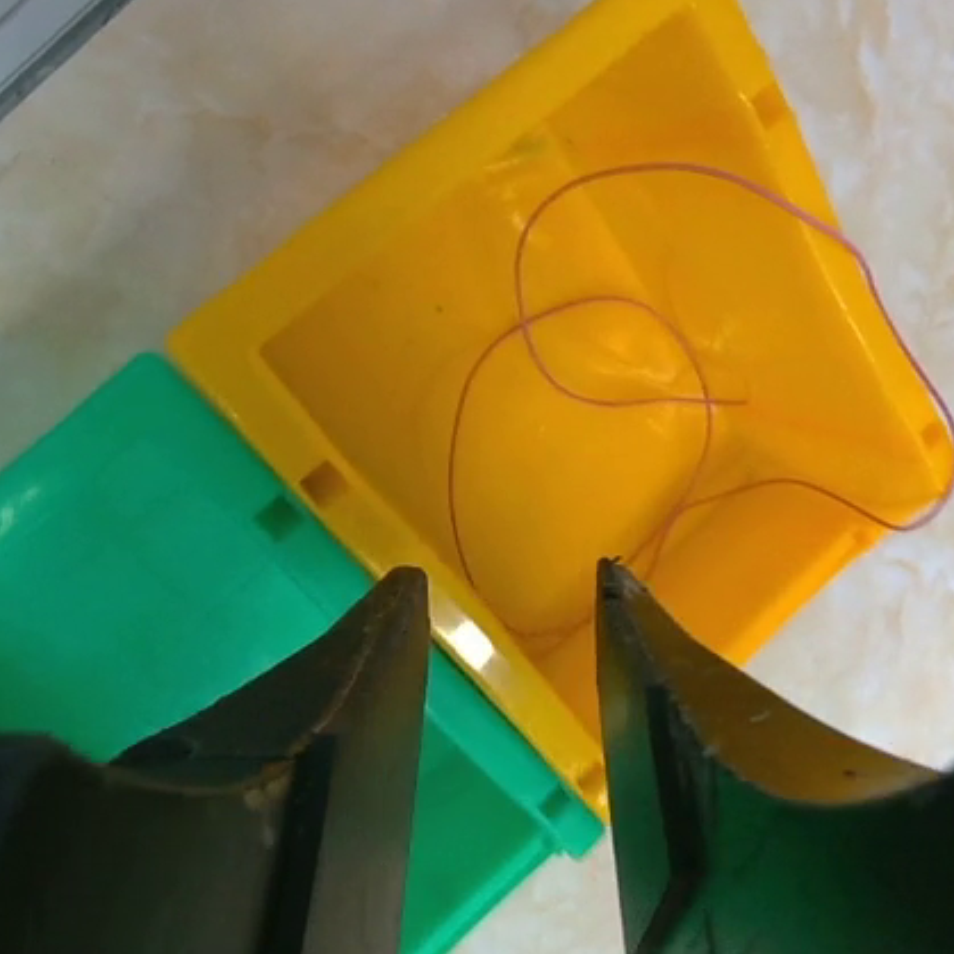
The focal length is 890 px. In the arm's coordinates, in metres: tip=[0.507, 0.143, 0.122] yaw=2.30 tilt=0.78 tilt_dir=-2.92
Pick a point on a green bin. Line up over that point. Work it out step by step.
Green bin: at (17, 586)
Going straight down, the gripper lands at: (357, 479)
Gap right in the image: about -0.083 m
Gap up in the image: about -0.019 m
Image right, in the arm's axes = (cos(yaw), sin(yaw)) = (cos(2.30), sin(2.30)) = (-0.666, 0.746)
Image up, in the arm's axes = (-sin(yaw), cos(yaw)) = (-0.746, -0.666)
Move = gap right * image right + gap up * image up = -0.083 * (-0.666, 0.746) + (-0.019) * (-0.746, -0.666) = (0.069, -0.049) m
Goal = tip + move = (0.507, 0.143) + (0.069, -0.049) = (0.576, 0.094) m
Length of the move = sqrt(0.069^2 + (-0.049)^2) = 0.085 m
Lined up already (within 0.02 m)? 0.085 >= 0.02, so no
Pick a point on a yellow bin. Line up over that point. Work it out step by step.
Yellow bin: at (834, 335)
Going straight down, the gripper lands at: (357, 479)
Gap right in the image: about 0.095 m
Gap up in the image: about 0.037 m
Image right, in the arm's axes = (cos(yaw), sin(yaw)) = (cos(2.30), sin(2.30)) = (-0.666, 0.746)
Image up, in the arm's axes = (-sin(yaw), cos(yaw)) = (-0.746, -0.666)
Move = gap right * image right + gap up * image up = 0.095 * (-0.666, 0.746) + 0.037 * (-0.746, -0.666) = (-0.091, 0.046) m
Goal = tip + move = (0.507, 0.143) + (-0.091, 0.046) = (0.416, 0.189) m
Length of the move = sqrt((-0.091)^2 + 0.046^2) = 0.102 m
Lined up already (within 0.02 m)? 0.102 >= 0.02, so no
